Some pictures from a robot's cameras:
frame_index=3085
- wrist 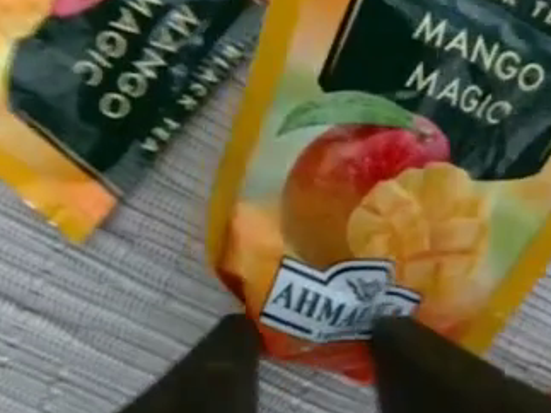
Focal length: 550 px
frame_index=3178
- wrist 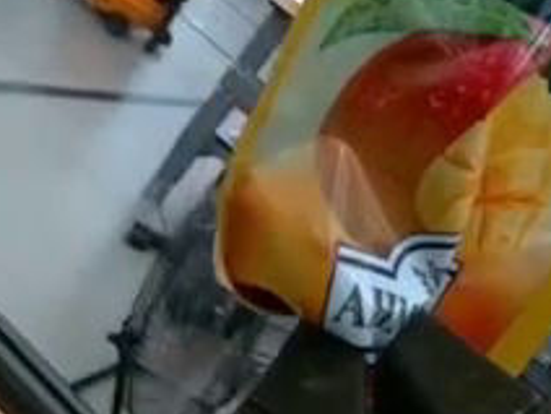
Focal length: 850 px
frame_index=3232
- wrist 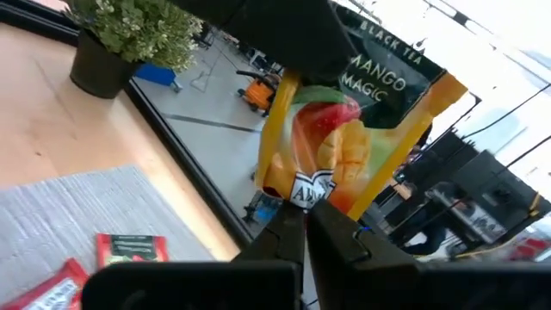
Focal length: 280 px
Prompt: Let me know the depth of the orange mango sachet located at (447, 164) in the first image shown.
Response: 8.6 centimetres.

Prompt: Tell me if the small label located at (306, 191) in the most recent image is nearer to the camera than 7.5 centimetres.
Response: no

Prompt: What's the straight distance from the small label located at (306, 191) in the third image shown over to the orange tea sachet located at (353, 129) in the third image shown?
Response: Estimated: 2.9 centimetres.

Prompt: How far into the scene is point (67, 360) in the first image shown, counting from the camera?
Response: About 9.0 centimetres from the camera.

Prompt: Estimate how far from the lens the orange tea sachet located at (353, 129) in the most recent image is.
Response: It's roughly 10.1 centimetres from the lens.

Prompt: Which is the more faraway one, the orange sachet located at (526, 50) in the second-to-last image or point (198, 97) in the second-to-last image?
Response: Point (198, 97) in the second-to-last image, it's more distant.

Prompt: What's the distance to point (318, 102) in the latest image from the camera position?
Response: Somewhere near 9.7 centimetres.

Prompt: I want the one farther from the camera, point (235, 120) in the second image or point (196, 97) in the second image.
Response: point (196, 97) in the second image

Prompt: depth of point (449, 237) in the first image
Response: Point (449, 237) in the first image sits about 8.9 centimetres away.

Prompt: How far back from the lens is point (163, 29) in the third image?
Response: Somewhere near 35.3 centimetres.

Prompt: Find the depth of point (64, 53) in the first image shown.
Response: It's 8.4 centimetres away.

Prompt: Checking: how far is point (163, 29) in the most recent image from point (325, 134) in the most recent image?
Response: Just about 33.9 centimetres.

